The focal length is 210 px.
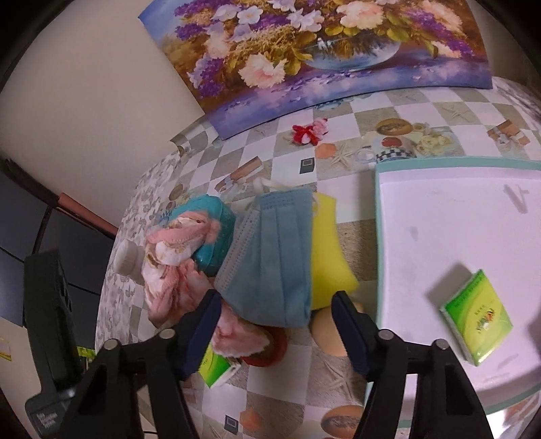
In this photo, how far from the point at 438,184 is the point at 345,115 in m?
0.179

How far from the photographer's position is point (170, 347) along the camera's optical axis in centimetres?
6.6

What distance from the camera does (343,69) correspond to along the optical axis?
241 mm

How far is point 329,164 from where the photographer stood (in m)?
0.243

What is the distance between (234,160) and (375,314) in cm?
32.4

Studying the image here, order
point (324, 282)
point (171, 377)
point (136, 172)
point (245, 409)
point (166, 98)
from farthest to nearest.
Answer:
point (136, 172) → point (166, 98) → point (245, 409) → point (324, 282) → point (171, 377)

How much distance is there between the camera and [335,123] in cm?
26.7

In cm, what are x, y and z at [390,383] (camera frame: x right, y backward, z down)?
(3.7, -4.6, 4.6)

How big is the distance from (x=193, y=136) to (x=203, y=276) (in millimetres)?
457

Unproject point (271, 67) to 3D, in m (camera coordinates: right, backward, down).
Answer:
(-0.004, -0.265, -0.291)

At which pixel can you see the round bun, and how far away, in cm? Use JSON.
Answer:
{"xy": [330, 333], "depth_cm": 15.5}

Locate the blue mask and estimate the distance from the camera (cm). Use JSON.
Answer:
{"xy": [274, 263], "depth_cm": 12.5}

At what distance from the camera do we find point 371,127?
9.17 inches

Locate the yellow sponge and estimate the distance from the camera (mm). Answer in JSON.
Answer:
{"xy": [328, 257], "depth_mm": 150}

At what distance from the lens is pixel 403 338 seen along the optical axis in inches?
5.22

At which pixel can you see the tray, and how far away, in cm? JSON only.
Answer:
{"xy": [383, 271], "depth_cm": 14.5}

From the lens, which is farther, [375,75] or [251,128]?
[251,128]

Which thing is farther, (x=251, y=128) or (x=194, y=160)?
(x=194, y=160)

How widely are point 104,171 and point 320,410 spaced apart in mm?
1084

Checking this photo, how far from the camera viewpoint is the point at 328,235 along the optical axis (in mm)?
159

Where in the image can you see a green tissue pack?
[477,324]

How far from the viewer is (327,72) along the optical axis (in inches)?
9.97
